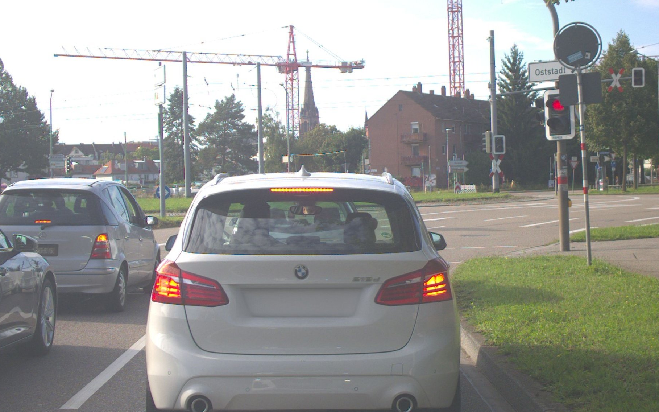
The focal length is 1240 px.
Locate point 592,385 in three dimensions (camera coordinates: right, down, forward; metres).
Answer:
(1.70, 1.15, 8.04)

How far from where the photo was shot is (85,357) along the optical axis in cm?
1090

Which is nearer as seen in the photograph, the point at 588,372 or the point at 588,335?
the point at 588,372

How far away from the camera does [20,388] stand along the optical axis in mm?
9243

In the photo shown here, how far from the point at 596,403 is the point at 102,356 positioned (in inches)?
196

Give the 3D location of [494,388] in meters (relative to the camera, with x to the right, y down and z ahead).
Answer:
(1.22, 1.34, 9.20)

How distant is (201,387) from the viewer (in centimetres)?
643

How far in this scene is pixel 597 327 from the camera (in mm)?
11077

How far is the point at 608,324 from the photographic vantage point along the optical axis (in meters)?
11.2

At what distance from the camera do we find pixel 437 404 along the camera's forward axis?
6.50 metres

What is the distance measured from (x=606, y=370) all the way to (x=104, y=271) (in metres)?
7.05

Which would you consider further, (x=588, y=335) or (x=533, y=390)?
(x=588, y=335)

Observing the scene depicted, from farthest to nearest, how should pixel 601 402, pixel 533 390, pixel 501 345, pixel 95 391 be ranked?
1. pixel 501 345
2. pixel 95 391
3. pixel 533 390
4. pixel 601 402

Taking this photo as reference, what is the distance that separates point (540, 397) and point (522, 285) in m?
7.44

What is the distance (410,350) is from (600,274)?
35.7 feet

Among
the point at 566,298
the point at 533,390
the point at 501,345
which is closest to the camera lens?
the point at 533,390

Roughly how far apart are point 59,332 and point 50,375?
1.12m

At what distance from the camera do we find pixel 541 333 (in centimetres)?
1071

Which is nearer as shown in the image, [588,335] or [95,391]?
[95,391]

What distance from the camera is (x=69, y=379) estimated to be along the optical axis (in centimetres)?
969

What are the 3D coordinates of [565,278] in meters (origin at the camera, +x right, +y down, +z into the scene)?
(3.12, 0.95, 16.43)

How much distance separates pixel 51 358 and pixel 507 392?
406cm

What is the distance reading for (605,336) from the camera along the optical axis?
10.5m
